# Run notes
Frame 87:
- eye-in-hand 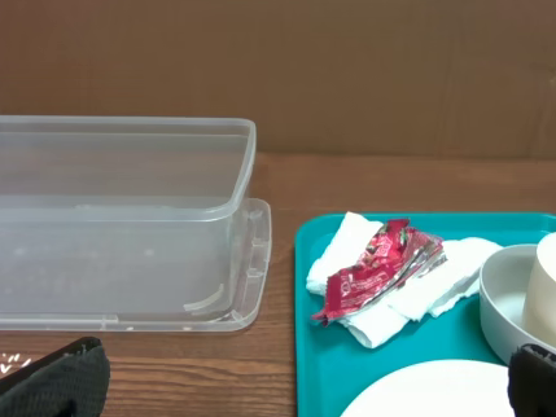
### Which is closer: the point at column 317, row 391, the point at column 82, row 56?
The point at column 317, row 391.

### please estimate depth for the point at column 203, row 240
28.5 centimeters.

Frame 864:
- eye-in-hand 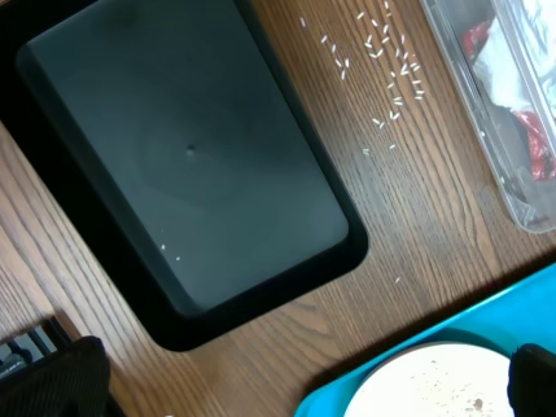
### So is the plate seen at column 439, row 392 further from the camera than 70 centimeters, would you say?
Nope.

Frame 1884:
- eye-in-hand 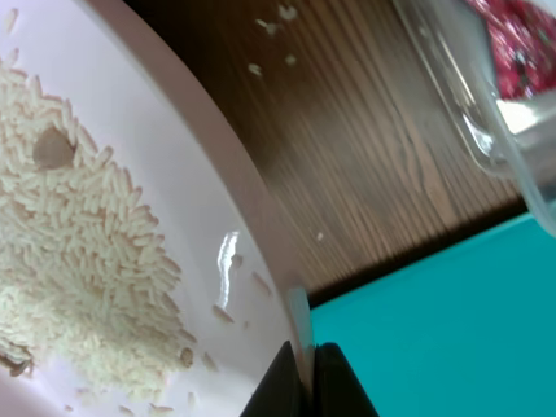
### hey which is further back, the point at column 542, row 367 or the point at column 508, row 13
The point at column 542, row 367.

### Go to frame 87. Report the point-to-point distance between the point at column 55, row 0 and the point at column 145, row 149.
27.7 centimeters.

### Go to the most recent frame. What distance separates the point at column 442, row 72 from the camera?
22.7 centimeters.

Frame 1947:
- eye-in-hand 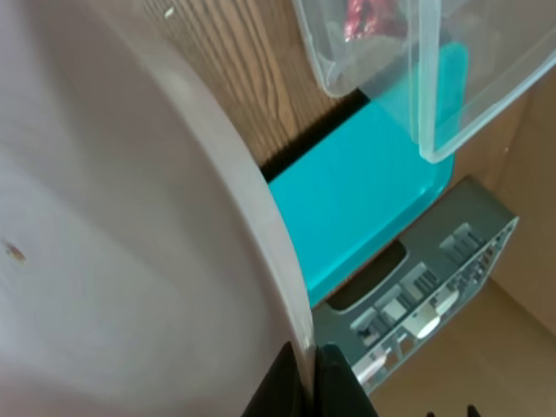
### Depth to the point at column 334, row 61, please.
28.3 centimeters.

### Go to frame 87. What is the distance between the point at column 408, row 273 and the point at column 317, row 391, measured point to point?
11.5 centimeters.

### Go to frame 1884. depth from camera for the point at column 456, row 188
25.7 centimeters.

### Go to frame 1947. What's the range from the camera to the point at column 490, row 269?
86.4 centimeters.

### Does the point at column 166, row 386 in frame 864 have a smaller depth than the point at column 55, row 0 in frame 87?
Yep.

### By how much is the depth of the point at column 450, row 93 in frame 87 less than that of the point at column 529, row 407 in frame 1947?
50.3 centimeters.

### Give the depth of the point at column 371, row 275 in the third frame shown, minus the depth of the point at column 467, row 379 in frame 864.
-7.2 centimeters.

